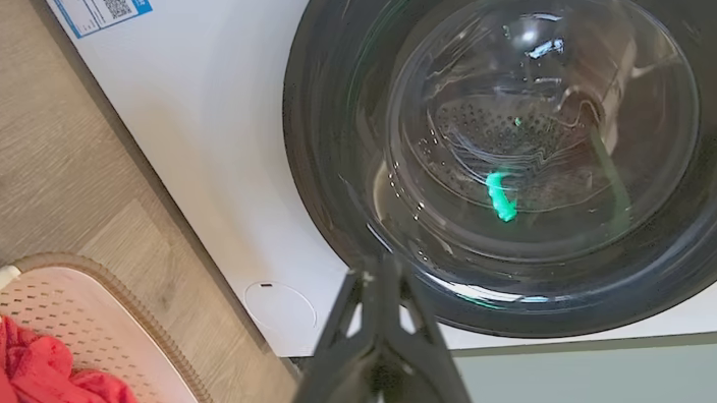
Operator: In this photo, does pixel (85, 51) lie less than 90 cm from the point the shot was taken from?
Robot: yep
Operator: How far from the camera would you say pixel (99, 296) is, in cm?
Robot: The estimated depth of pixel (99, 296) from the camera is 43 cm.
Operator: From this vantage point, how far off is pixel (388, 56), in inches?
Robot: From where the picture was taken, pixel (388, 56) is about 18 in away.
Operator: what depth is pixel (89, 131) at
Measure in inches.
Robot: From the viewpoint of this photo, pixel (89, 131) is 24 in away.
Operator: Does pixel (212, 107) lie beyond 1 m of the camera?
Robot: nope
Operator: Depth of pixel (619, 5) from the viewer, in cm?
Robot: Relative to the camera, pixel (619, 5) sits at a depth of 40 cm.
